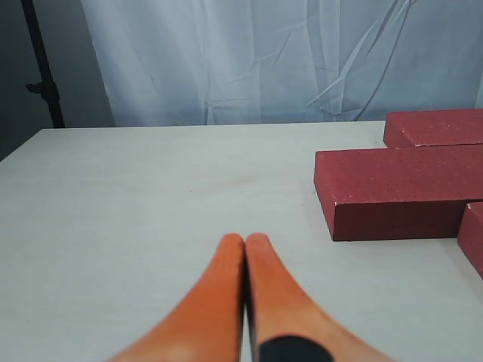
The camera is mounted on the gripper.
1. How much does the wrist need to advance for the fingertips to be even with the brick at pixel x=381, y=194? Tell me briefly.
9.9 in.
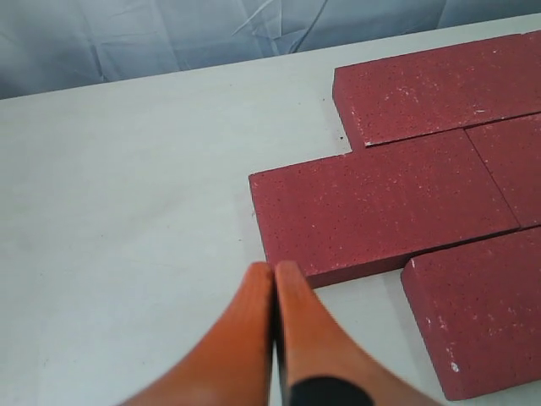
2. How much does the wrist need to advance for the fingertips to be even with the brick at pixel x=474, y=293? Tell me briefly.
8.1 in.
